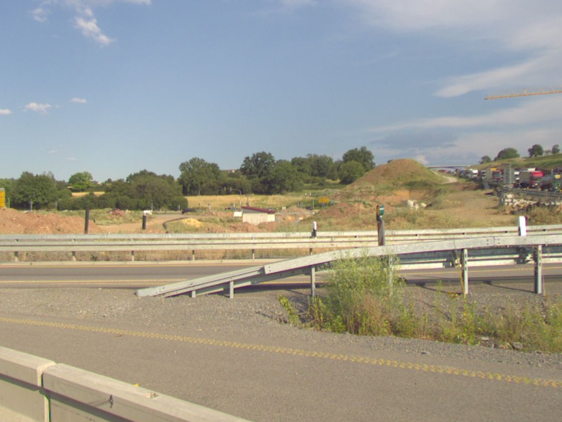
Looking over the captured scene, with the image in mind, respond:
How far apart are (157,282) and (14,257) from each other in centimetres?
1147

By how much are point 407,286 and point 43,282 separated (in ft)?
25.8

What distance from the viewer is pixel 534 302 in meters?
9.48

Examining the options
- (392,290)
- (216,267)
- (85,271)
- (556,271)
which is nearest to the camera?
(392,290)

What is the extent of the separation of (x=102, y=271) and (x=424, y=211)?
115ft

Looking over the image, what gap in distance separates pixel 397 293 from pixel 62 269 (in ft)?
34.3

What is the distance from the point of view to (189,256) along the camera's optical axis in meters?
19.3

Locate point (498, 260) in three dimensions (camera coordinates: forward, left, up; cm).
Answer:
(1005, -385, -85)

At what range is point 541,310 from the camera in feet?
30.4

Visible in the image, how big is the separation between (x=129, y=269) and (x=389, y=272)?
9.20 meters

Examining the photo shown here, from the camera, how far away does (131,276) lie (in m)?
12.8

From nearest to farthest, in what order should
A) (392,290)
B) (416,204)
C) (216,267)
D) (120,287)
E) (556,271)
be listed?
(392,290) → (120,287) → (556,271) → (216,267) → (416,204)

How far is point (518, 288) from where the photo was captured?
1036 cm

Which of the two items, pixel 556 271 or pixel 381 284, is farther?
pixel 556 271

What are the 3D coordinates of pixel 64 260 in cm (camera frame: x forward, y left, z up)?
(1919, 807, -179)

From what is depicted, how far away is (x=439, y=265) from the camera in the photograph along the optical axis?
9.96 meters

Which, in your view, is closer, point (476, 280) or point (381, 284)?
point (381, 284)

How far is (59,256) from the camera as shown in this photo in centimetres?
2030

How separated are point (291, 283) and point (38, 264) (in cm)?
945

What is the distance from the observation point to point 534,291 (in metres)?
10.0

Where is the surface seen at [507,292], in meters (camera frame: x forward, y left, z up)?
(9.96, -3.95, -1.40)

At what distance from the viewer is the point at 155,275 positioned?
13.4 metres

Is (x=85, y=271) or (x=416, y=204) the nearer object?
(x=85, y=271)
